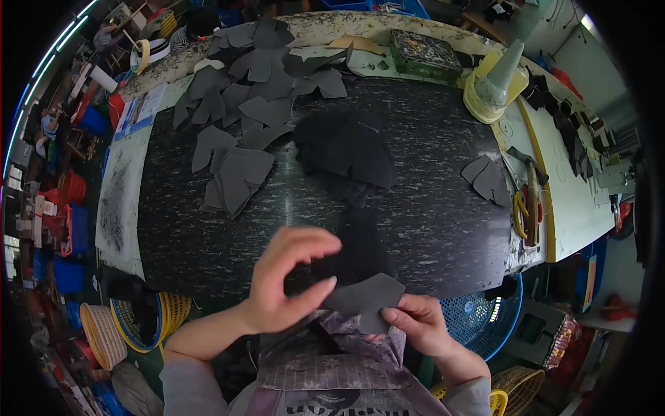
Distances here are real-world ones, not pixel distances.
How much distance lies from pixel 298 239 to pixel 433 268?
22.5cm

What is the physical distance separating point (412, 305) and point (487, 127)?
376 mm

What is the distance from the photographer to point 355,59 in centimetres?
36.5

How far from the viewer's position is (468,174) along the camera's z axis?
30.4 cm

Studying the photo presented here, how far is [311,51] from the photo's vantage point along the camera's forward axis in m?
0.37

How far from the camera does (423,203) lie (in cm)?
30.4

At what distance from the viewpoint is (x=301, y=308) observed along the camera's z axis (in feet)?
0.59

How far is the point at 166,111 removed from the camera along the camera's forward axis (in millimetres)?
352

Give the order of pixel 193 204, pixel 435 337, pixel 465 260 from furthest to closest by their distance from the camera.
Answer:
pixel 193 204 > pixel 465 260 > pixel 435 337

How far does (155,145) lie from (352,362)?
0.56 metres

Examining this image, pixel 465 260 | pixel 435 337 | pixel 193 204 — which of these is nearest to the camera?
pixel 435 337

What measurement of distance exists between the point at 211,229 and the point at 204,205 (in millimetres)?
44

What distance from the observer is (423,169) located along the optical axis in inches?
12.18

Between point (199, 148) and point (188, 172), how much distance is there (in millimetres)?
49

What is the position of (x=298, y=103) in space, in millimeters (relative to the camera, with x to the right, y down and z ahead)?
(-49, -190, 329)

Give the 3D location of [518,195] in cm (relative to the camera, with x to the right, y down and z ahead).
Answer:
(39.4, -3.7, 30.4)

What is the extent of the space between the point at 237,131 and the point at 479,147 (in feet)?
1.45

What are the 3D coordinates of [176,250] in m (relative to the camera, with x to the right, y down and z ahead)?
(-0.271, 0.066, 0.311)

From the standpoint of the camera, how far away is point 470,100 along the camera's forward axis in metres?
0.30

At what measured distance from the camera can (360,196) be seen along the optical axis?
0.979 feet

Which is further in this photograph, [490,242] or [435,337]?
[490,242]

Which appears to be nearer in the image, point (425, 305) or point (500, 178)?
point (425, 305)

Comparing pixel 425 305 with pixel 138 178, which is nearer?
pixel 425 305
